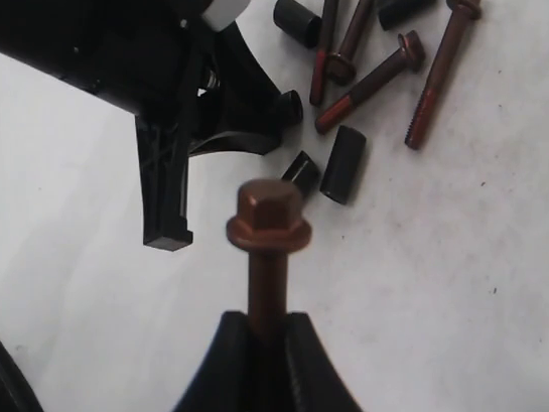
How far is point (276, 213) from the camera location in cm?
9.6

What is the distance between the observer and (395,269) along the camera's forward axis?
26.2cm

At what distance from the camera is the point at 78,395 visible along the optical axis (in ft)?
1.254

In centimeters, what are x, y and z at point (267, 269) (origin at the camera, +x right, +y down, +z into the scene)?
(-0.1, 1.3, 10.1)

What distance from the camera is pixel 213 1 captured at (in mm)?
235

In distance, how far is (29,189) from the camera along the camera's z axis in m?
0.460

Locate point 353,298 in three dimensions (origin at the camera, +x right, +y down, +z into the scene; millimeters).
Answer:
(43, 50, 272)

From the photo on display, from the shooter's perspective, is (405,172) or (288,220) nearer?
(288,220)

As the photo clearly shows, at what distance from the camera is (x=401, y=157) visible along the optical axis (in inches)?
10.86

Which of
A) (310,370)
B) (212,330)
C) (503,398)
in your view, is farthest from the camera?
(212,330)

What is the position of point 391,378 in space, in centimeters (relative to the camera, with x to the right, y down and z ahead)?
(5.9, 8.7, 25.5)

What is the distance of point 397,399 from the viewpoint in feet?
0.826

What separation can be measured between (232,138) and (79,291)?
201 mm

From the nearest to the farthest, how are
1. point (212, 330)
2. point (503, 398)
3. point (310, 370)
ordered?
point (310, 370) → point (503, 398) → point (212, 330)

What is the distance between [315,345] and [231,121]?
0.189 metres

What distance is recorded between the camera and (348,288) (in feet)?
0.901

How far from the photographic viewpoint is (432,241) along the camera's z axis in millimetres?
253

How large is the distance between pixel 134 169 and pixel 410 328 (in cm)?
24.2

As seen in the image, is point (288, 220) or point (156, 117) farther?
point (156, 117)

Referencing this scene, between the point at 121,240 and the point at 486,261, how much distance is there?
0.857ft

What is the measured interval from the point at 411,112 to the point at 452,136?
28 mm

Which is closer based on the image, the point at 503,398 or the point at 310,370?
the point at 310,370
